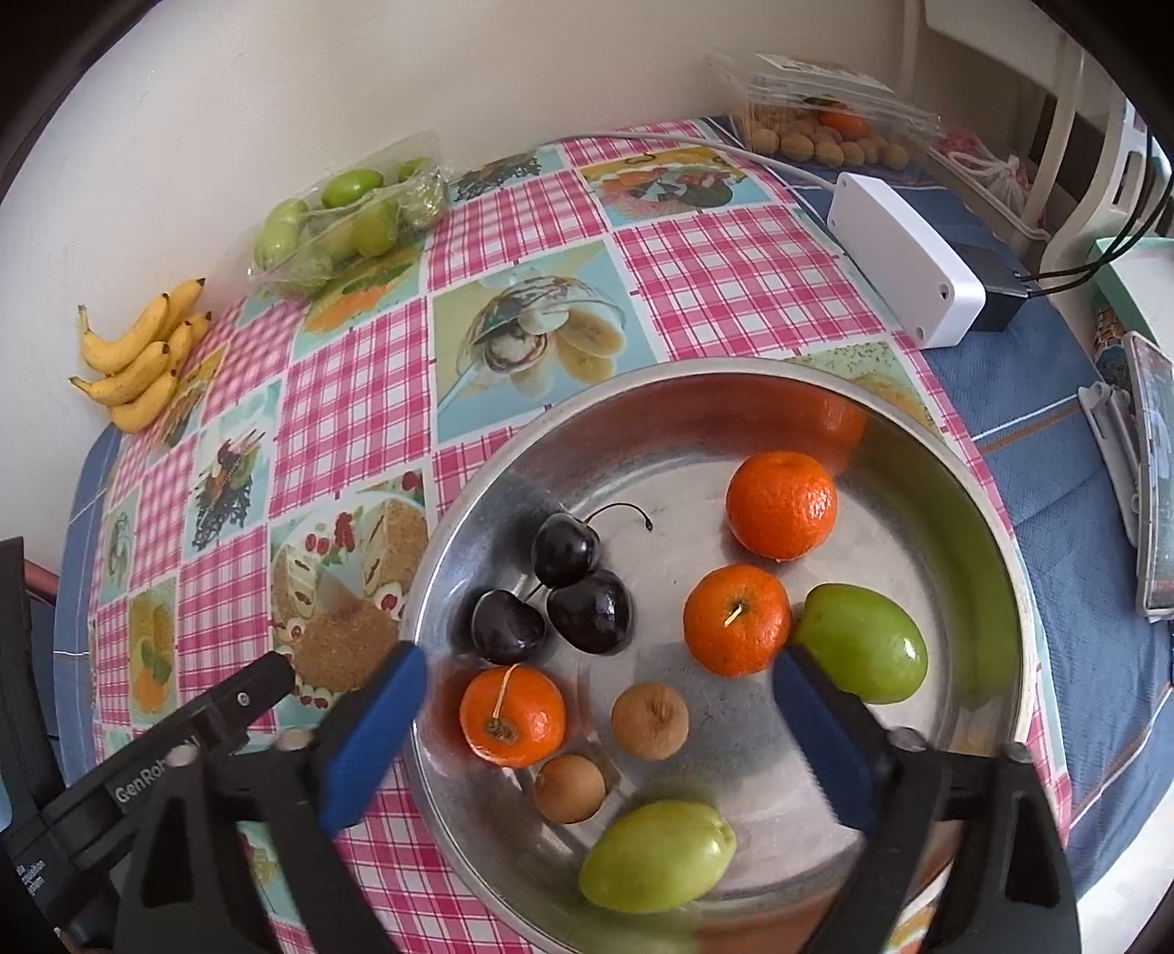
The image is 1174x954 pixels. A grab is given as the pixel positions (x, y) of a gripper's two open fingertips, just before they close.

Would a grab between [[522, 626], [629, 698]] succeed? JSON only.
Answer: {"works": false, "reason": "finger_hits_object"}

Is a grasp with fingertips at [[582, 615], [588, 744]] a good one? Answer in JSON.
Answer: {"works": false, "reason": "misses"}

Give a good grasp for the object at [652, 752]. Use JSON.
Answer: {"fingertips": [[593, 687], [712, 748]]}

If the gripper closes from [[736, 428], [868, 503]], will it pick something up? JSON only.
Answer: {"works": false, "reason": "slips"}

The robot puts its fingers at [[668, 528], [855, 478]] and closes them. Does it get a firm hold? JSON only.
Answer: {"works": true}

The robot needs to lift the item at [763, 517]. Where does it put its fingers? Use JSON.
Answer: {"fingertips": [[704, 478], [840, 562]]}

